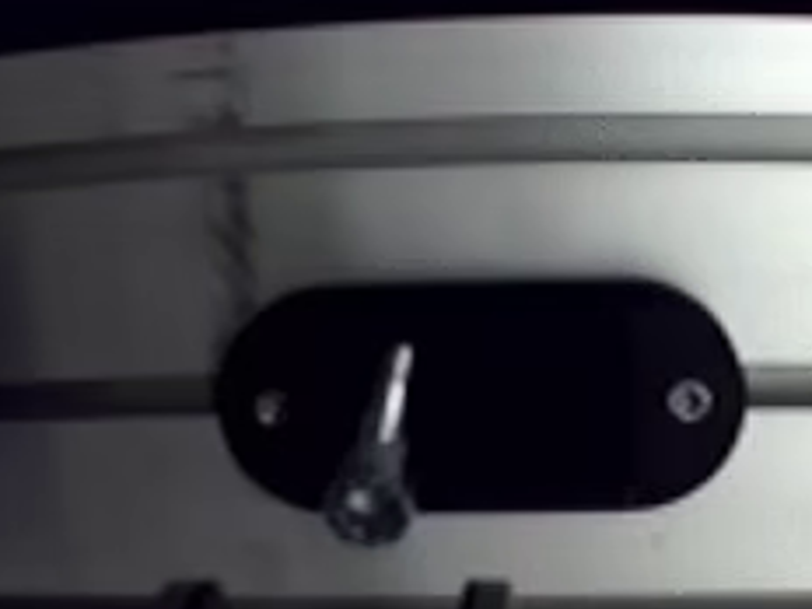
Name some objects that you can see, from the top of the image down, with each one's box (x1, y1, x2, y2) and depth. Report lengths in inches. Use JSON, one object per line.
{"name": "black oval plate", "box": [217, 280, 746, 511], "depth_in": 10.0}
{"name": "metal bolt", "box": [326, 343, 413, 546], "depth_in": 8.8}

